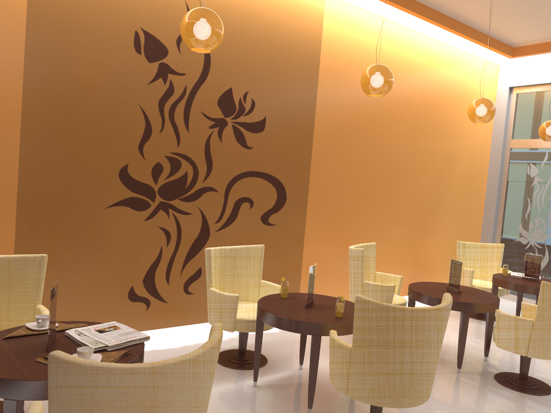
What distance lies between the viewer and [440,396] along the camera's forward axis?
393 centimetres

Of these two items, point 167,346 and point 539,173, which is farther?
point 539,173

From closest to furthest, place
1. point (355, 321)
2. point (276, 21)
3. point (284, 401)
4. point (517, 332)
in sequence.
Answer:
point (355, 321) → point (284, 401) → point (517, 332) → point (276, 21)

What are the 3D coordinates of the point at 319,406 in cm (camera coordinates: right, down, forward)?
(33, 150, 357)

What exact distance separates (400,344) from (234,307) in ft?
5.22

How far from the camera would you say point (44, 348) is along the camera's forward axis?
251cm

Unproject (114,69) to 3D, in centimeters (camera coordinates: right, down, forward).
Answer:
(-141, -121, 420)

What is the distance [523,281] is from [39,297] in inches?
208

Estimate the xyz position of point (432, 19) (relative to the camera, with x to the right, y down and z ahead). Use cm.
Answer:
(201, -240, 612)

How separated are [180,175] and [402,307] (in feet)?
8.78

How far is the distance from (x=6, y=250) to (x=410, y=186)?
5.15 m

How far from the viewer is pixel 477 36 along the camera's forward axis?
6.76 meters

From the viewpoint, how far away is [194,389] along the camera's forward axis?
72.1 inches

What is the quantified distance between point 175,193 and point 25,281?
1.68 m

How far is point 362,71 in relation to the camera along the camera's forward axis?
6.06 meters

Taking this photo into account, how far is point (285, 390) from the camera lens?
3.80m

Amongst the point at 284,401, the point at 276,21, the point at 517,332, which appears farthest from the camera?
the point at 276,21

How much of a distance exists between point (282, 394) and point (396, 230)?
3658 millimetres

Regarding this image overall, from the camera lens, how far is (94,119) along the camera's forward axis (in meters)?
4.14

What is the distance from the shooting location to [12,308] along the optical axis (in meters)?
3.29

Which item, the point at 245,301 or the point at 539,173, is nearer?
the point at 245,301

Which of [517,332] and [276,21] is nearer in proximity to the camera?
[517,332]

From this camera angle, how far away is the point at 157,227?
15.1 ft
